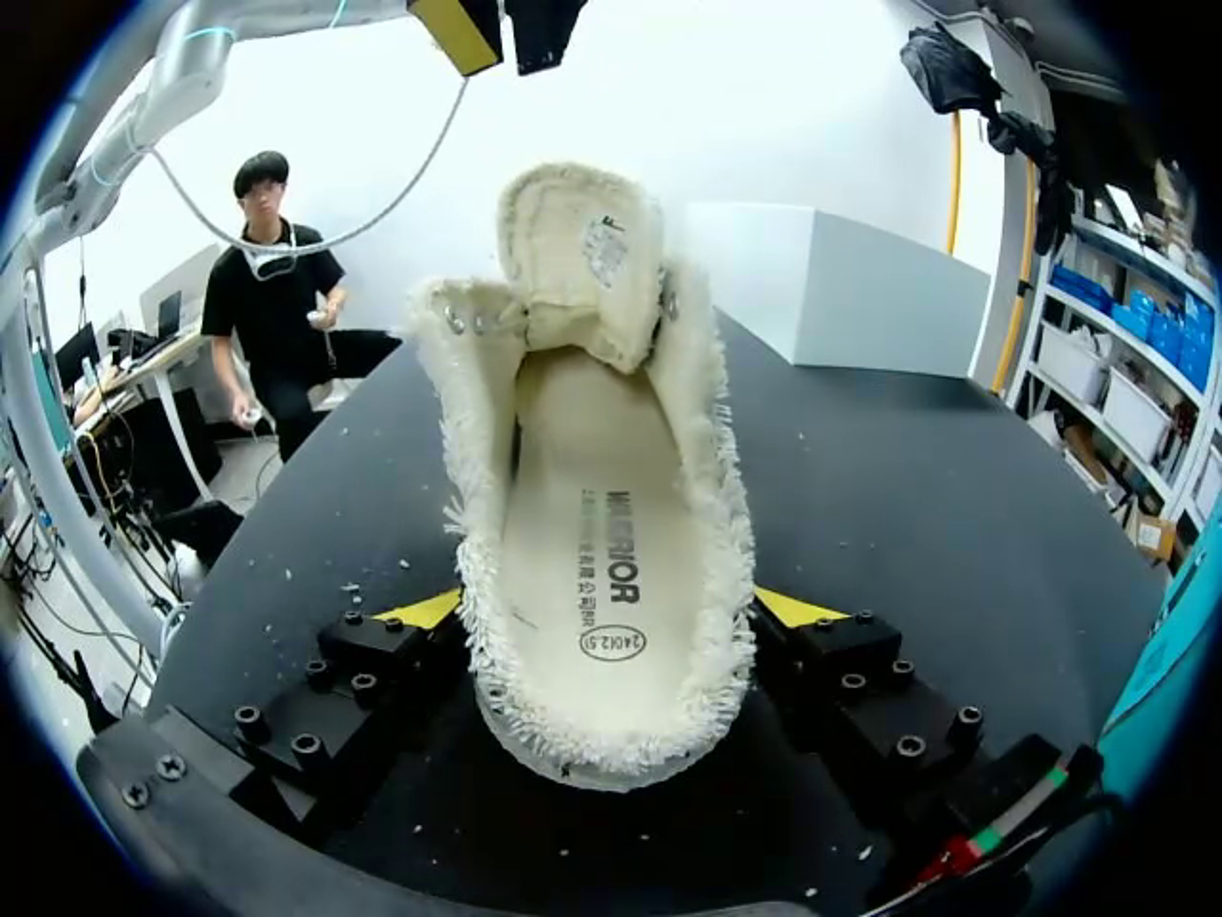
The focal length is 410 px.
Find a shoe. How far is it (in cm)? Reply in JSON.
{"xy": [600, 520], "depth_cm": 13.1}
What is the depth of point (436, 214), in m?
1.178
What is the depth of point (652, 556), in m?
0.120
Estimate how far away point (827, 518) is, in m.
0.169
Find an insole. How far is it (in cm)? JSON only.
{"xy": [600, 574], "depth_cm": 11.6}
